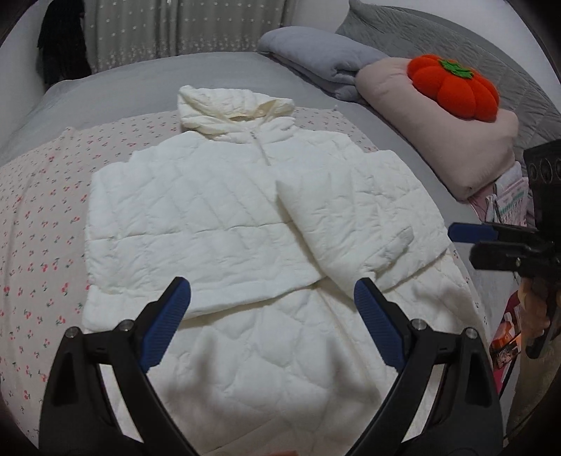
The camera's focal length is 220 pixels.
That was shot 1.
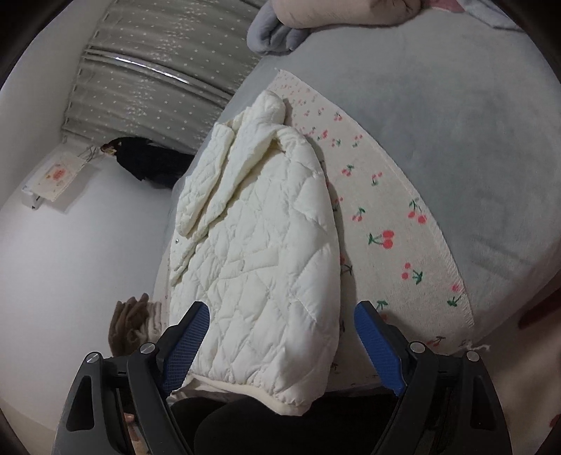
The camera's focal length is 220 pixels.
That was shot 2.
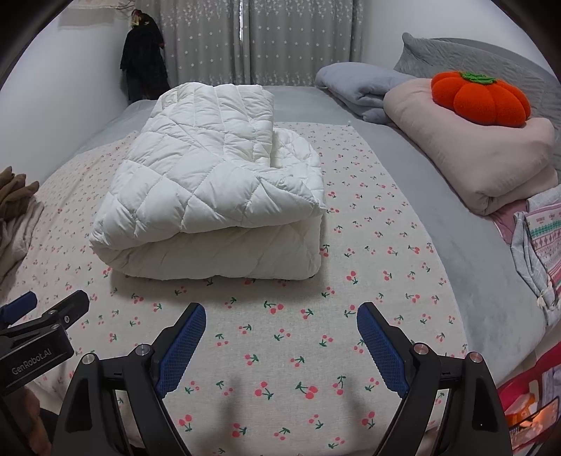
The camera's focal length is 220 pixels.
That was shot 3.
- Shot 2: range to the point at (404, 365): 2.4 inches
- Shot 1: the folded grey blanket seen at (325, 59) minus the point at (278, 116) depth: 7.0 inches
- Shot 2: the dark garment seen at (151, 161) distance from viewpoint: 81.5 inches
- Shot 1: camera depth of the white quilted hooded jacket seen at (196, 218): 8.5 inches
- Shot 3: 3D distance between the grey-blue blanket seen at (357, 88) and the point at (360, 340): 35.7 inches
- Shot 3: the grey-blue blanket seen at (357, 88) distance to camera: 26.1 inches
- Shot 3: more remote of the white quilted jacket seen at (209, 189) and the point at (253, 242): the point at (253, 242)
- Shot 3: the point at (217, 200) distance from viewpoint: 6.6 inches
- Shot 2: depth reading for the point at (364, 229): 5.7 inches
